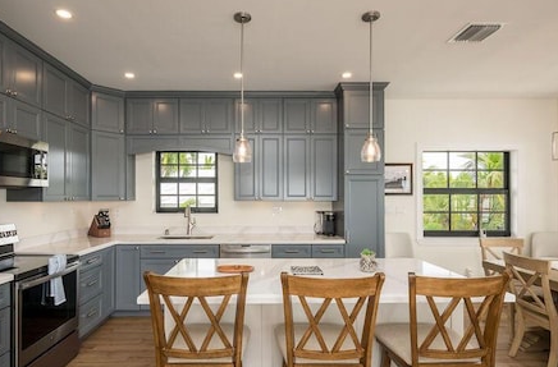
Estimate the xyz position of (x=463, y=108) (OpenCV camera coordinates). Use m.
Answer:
(2.49, -1.02, 5.23)

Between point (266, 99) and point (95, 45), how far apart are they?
2067 mm

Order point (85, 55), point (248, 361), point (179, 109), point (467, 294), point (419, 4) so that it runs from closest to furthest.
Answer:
1. point (467, 294)
2. point (248, 361)
3. point (419, 4)
4. point (85, 55)
5. point (179, 109)

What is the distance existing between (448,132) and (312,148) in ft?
6.47

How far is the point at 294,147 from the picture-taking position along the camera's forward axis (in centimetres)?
464

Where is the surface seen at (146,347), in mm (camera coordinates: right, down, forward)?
(-1239, 1529, 3274)

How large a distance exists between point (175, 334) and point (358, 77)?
340cm

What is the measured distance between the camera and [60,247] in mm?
3481

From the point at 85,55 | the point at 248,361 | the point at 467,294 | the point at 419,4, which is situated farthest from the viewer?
the point at 85,55

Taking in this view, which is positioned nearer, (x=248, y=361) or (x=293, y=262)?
(x=248, y=361)

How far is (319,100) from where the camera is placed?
15.3ft

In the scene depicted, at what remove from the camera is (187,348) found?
181cm

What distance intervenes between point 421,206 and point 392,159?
76 centimetres

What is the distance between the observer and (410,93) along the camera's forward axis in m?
4.90

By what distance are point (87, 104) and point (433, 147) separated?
4.45m

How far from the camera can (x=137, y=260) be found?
412cm

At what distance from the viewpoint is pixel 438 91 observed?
15.8ft

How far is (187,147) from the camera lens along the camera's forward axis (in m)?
4.53

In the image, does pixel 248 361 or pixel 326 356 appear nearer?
pixel 326 356

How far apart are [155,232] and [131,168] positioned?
924mm

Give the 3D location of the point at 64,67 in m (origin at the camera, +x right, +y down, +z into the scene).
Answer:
(-2.18, -1.18, 3.60)

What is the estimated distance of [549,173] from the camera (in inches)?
207

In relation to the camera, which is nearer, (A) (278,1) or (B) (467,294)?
(B) (467,294)
